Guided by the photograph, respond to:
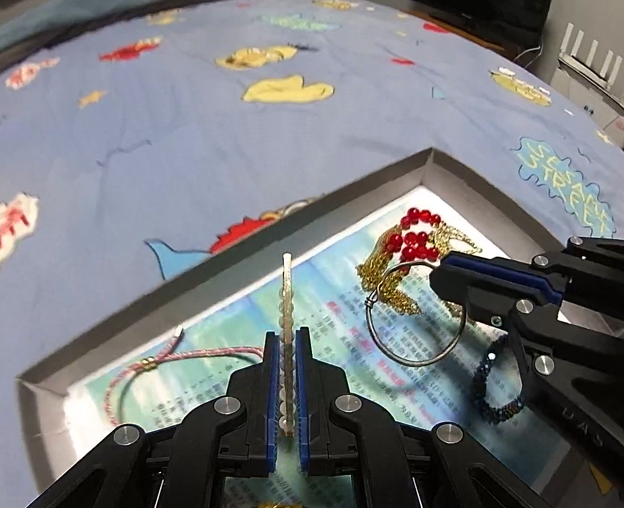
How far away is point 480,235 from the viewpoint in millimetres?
210

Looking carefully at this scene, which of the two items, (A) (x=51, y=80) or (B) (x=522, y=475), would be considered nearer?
(B) (x=522, y=475)

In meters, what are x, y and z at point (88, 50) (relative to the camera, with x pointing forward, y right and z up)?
(0.487, -0.479, 0.455)

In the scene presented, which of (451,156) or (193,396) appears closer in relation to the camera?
(193,396)

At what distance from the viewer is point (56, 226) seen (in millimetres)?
198

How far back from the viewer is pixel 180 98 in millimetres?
317

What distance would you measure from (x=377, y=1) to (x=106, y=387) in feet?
6.907

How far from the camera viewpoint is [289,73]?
36.5 centimetres

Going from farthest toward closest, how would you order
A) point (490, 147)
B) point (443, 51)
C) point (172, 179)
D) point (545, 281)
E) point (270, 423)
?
point (443, 51) > point (490, 147) > point (172, 179) > point (545, 281) > point (270, 423)

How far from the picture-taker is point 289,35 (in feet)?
1.599

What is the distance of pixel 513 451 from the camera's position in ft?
0.403

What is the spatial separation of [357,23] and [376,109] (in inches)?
17.50

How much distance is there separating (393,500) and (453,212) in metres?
0.207

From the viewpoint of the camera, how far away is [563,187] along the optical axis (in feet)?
0.899

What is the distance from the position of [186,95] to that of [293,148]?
6.68 inches

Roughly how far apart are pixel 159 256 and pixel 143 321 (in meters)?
0.059

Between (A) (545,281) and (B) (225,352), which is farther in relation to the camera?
(B) (225,352)

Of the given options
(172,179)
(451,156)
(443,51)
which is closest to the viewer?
(451,156)

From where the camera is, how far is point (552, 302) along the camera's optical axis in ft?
0.343

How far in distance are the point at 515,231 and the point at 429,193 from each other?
0.070 metres

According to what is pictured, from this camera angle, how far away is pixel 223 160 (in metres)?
0.247

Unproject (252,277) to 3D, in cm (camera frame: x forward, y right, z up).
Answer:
(17.4, -3.2, -1.2)

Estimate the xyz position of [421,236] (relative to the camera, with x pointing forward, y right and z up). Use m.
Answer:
(0.203, 0.071, 0.011)
